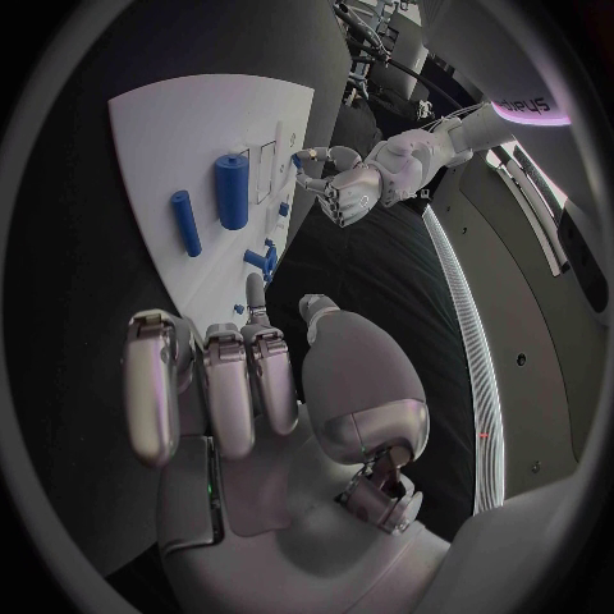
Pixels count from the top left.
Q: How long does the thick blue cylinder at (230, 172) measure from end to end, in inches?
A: ~2.4 inches
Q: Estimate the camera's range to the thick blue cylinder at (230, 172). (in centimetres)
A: ~12.8 centimetres
